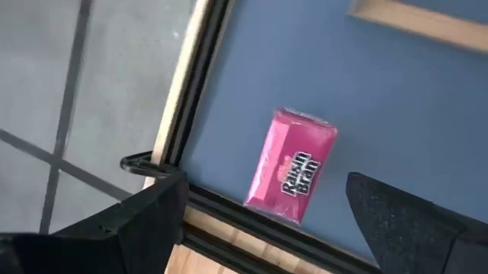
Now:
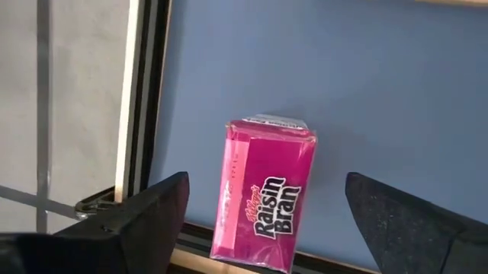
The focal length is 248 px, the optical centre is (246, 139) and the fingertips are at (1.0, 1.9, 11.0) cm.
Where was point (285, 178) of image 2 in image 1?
[310, 154]
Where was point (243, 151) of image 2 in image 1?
[284, 130]
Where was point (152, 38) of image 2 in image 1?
[212, 32]
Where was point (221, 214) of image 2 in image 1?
[258, 173]
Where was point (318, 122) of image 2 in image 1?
[335, 124]
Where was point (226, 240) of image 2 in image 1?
[259, 192]
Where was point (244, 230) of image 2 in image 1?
[274, 187]
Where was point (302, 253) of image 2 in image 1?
[301, 230]
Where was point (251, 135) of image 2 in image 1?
[291, 121]
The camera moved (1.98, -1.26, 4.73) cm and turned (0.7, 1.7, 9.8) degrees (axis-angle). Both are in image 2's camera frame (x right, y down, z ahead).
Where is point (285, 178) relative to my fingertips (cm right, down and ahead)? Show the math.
Same point in image 1: (310, 154)
Lens distortion: small
With the camera's turn undone = (310, 154) rotated by (-0.7, -1.7, -9.8) degrees = (304, 146)
Disparity in y = 146 − 178 = -32 px
Pixels from centre = 146 − 139 = 7 px
Depth = (focal length × move down − pixels from centre × move ahead) / disparity = (248 × (-1.26) − 7 × 4.73) / (-32) = (-312.48 − 33.11) / (-32) = -345.59 / (-32) = 10.8 cm
Right of the camera = (x − centre x) × depth / focal length = (285 − 246) × 10.8 / 248 = 1.7 cm
Down from the camera = (y − centre y) × depth / focal length = (178 − 139) × 10.8 / 248 = 1.7 cm
From the fingertips = (right, down, depth) − fingertips = (1.7, 1.7, 10.8) − (1.0, 1.9, 11.0) = (0.7, -0.2, -0.2) cm
If I closed now, would that point be between the fingertips? yes
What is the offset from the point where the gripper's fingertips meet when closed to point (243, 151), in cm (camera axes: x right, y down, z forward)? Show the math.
Same point in image 1: (284, 130)
Lens distortion: small
With the camera's turn undone = (284, 130) rotated by (-0.7, -1.7, -9.8) degrees = (275, 127)
Disparity in x = 275 − 243 = 32 px
Pixels from centre = 275 − 246 = 29 px
Depth = (focal length × move right − pixels from centre × move ahead) / disparity = (248 × 1.98 − 29 × 4.73) / 32 = (491.04 − 137.17) / 32 = 353.87 / 32 = 11.1 cm
Right of the camera = (x − centre x) × depth / focal length = (243 − 246) × 11.1 / 248 = -0.1 cm
Down from the camera = (y − centre y) × depth / focal length = (151 − 139) × 11.1 / 248 = 0.5 cm
From the fingertips = (right, down, depth) − fingertips = (-0.1, 0.5, 11.1) − (1.0, 1.9, 11.0) = (-1.1, -1.4, 0.1) cm
If I closed now, would that point be between the fingertips? maybe
